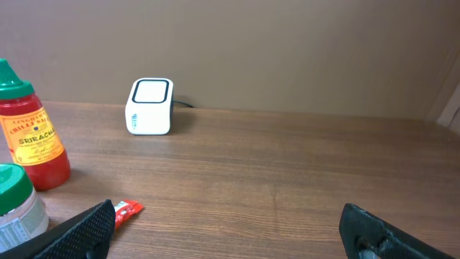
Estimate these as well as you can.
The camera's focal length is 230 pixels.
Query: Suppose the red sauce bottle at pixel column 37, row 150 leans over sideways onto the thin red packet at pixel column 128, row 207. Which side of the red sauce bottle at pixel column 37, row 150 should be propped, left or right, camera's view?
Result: right
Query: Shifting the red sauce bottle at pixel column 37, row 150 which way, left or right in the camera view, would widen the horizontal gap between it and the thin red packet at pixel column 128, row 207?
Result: left
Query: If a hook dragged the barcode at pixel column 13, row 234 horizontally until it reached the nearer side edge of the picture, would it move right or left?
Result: left
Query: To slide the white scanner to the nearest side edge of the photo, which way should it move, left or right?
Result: left
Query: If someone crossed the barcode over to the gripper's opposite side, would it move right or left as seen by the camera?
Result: right
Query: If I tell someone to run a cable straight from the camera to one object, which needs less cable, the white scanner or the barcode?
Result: the barcode
